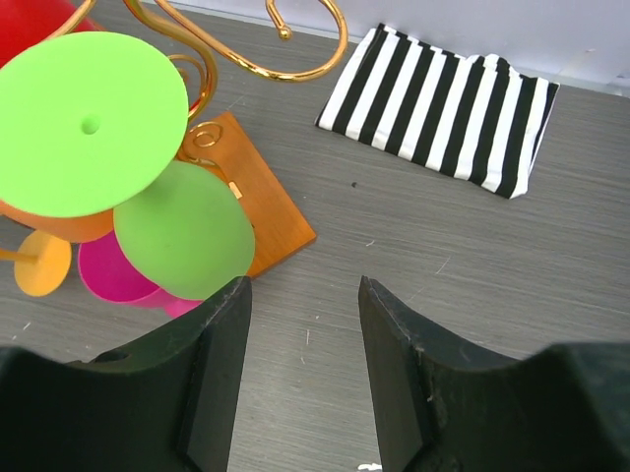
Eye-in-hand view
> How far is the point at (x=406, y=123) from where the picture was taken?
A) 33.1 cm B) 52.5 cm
B) 52.5 cm
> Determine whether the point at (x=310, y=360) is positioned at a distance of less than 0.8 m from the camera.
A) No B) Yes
B) Yes
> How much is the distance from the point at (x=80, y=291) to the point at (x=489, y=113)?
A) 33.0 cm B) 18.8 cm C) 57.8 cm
C) 57.8 cm
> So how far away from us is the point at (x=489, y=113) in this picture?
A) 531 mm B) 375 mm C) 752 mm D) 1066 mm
A) 531 mm
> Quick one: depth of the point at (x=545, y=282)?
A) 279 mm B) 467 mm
B) 467 mm
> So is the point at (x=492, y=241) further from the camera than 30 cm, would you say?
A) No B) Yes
B) Yes
